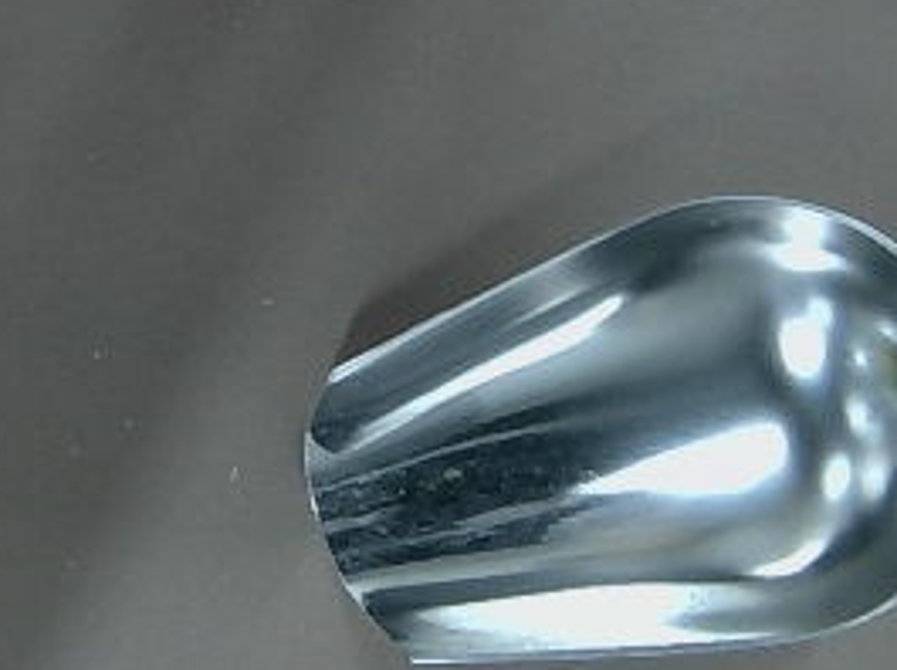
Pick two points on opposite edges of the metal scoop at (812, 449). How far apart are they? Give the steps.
Actual size ≈ 9.3 cm
Endpoints: (796, 203), (824, 632)
Size in the image = √((824 − 796)² + (632 − 203)²) = 430 px
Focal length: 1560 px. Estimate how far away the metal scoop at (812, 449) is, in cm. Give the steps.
Distance from the camera = focal length × actual size / size in the image = 1560 × 9.3 / 430 = 33.7 cm
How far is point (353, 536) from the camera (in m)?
0.37
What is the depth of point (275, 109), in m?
0.38
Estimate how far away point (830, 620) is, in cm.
33.8
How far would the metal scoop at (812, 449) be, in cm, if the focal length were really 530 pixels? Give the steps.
Distance from the camera = focal length × actual size / size in the image = 530 × 9.3 / 430 = 11.5 cm
